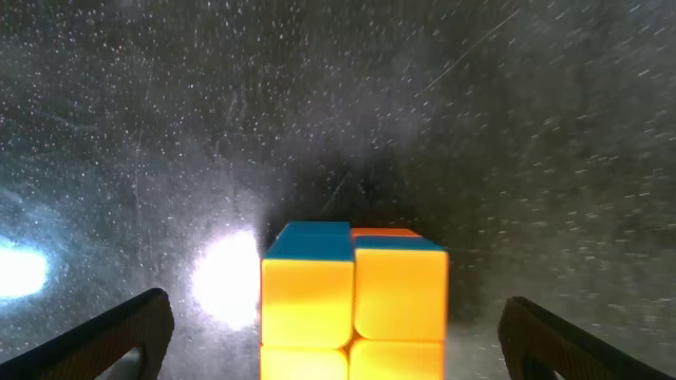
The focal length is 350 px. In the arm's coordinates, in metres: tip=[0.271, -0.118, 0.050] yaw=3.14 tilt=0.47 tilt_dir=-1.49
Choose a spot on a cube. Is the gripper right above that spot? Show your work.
Cube: pixel (402, 263)
Where the gripper would land: (337, 299)
Error right in the image ≈ 0.017 m
Error up in the image ≈ 0.012 m
Image right, in the arm's axes = (cos(yaw), sin(yaw)) = (cos(3.14), sin(3.14)) = (-1.000, 0.002)
Image up, in the arm's axes = (-sin(yaw), cos(yaw)) = (-0.002, -1.000)
Move = error right · image right + error up · image up = 0.017 · (-1.000, 0.002) + 0.012 · (-0.002, -1.000) = (-0.017, -0.012) m
New position = tip + move = (0.271, -0.118) + (-0.017, -0.012) = (0.254, -0.130) m
Distance to move = √((-0.017)² + (-0.012)²) = 0.021 m
Lined up (within 0.02 m)? 0.021 ≥ 0.02, so no
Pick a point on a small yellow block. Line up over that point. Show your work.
Small yellow block: pixel (287, 363)
Where the gripper would land: (337, 299)
Error right in the image ≈ -0.013 m
Error up in the image ≈ -0.016 m
Image right, in the arm's axes = (cos(yaw), sin(yaw)) = (cos(3.14), sin(3.14)) = (-1.000, 0.002)
Image up, in the arm's axes = (-sin(yaw), cos(yaw)) = (-0.002, -1.000)
Move = error right · image right + error up · image up = -0.013 · (-1.000, 0.002) + (-0.016) · (-0.002, -1.000) = (0.013, 0.016) m
New position = tip + move = (0.271, -0.118) + (0.013, 0.016) = (0.284, -0.102) m
Distance to move = √(0.013² + 0.016²) = 0.021 m
Lined up already (within 0.02 m)? 0.021 ≥ 0.02, so no
